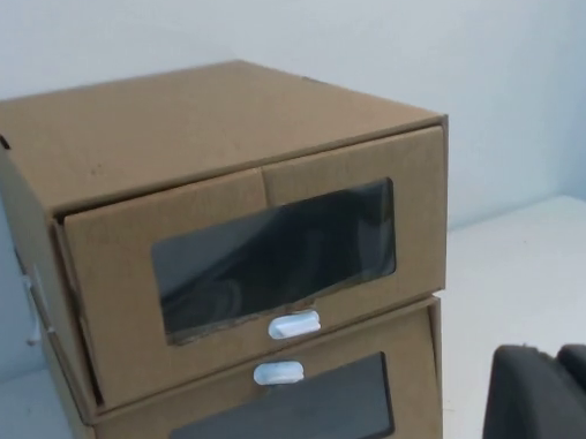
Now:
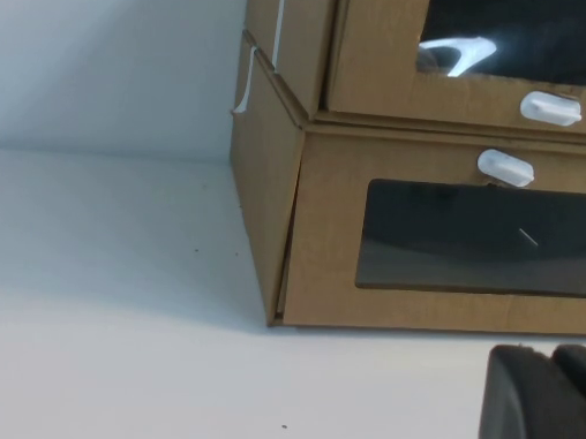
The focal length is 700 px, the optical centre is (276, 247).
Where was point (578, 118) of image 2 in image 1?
[317, 323]
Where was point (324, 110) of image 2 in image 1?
[103, 405]
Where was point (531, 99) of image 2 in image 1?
[274, 326]
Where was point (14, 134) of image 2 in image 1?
out of view
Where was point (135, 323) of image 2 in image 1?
out of view
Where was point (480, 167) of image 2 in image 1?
[257, 381]
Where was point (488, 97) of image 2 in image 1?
[240, 339]
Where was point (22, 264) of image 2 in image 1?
out of view
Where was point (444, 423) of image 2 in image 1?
out of view
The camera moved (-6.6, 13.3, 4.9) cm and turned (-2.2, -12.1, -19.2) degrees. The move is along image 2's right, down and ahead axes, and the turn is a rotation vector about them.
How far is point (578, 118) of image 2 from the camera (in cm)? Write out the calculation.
In image 1: (317, 323)
Lens distortion: small
Without the rotation = (317, 323) rotated by (2.2, 12.1, 19.2) degrees = (442, 333)
Disparity in y = 333 - 118 = 215 px
Pixels from centre = 333 - 247 = 86 px
Depth = (focal length · move down - pixels from centre · move ahead) / disparity = (700 · 13.3 - 86 · 4.9) / 215 = (9310 - 421.4) / 215 = 8888.6 / 215 = 41.3 cm
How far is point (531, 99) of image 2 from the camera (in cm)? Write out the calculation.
In image 1: (274, 326)
Lens distortion: small
Without the rotation = (274, 326) rotated by (2.2, 12.1, 19.2) degrees = (399, 320)
Disparity in y = 320 - 99 = 221 px
Pixels from centre = 320 - 247 = 73 px
Depth = (focal length · move down - pixels from centre · move ahead) / disparity = (700 · 13.3 - 73 · 4.9) / 221 = (9310 - 357.7) / 221 = 8952.3 / 221 = 40.5 cm
